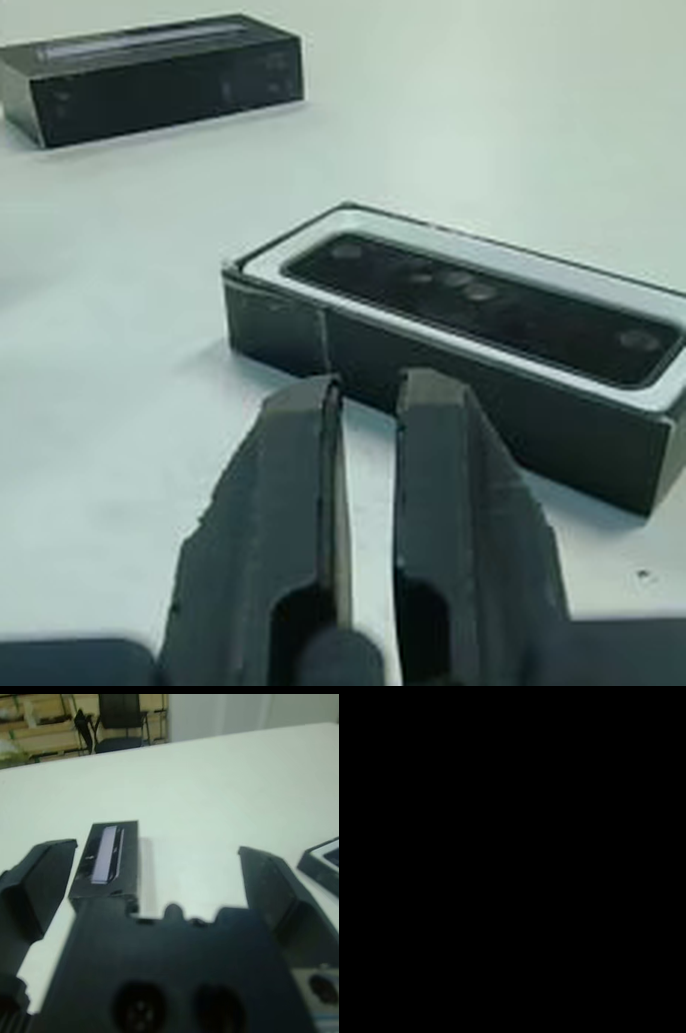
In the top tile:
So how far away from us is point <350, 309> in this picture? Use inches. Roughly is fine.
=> Around 7 inches.
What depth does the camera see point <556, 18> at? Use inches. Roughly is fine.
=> Around 20 inches.
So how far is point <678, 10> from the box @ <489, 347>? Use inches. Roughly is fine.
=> Around 17 inches.
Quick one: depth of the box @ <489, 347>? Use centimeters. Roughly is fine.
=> Around 17 centimeters.
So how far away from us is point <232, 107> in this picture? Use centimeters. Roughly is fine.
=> Around 37 centimeters.
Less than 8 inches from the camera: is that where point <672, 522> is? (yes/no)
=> Yes.
